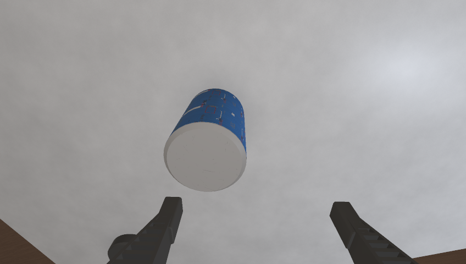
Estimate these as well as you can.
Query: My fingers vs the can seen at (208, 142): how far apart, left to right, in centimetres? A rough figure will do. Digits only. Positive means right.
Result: -4
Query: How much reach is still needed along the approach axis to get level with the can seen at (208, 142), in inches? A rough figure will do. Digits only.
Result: 2
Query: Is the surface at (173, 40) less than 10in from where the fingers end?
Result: Yep.
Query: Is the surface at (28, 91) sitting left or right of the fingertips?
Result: left
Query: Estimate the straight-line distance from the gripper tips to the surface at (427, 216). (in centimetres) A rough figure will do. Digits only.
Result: 40
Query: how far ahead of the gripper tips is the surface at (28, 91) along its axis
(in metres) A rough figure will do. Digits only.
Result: 0.17
